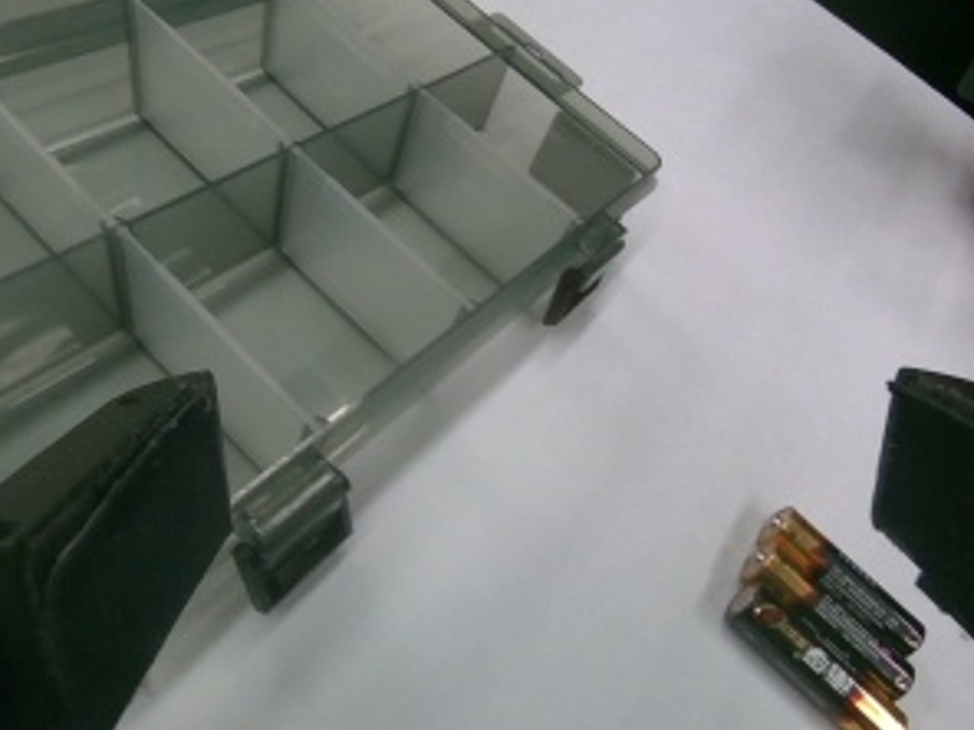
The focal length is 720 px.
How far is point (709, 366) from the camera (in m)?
0.247
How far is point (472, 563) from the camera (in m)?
0.182
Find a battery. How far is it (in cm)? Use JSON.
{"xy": [807, 550], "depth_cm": 20.4}
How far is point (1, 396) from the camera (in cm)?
16.3
